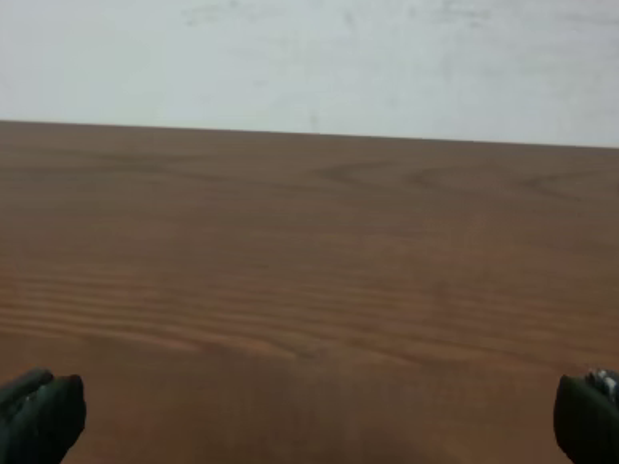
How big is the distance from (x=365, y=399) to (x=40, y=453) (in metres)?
0.237

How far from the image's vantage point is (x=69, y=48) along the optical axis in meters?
0.604

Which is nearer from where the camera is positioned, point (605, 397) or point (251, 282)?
point (605, 397)

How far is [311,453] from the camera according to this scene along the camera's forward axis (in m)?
0.277

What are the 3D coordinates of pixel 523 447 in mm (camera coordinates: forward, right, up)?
(277, 115, -115)

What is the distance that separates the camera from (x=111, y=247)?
43.2 cm

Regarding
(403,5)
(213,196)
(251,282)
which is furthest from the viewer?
(403,5)

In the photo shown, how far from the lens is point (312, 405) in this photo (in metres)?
0.302

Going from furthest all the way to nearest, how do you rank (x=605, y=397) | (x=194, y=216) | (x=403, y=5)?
(x=403, y=5)
(x=194, y=216)
(x=605, y=397)

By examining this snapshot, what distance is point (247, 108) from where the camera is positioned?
621 millimetres

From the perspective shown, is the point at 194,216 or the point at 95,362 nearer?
the point at 95,362

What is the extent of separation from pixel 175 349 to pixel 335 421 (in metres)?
0.115

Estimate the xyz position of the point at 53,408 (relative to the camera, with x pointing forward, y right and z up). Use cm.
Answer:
(9.3, -4.5, -3.1)

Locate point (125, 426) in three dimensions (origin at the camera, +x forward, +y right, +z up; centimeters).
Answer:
(29.1, -10.1, -10.7)

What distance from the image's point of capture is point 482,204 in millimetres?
487

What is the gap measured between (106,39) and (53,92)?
104 millimetres

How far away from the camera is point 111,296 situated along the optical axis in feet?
1.249

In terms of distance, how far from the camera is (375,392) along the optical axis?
1.013ft

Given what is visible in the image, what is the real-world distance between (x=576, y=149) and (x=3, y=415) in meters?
0.634

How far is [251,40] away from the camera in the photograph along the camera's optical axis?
0.577 meters

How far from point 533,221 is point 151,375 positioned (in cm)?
34.4

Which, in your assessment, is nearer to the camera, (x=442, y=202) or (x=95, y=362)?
(x=95, y=362)

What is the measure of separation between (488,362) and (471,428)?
5.3 cm
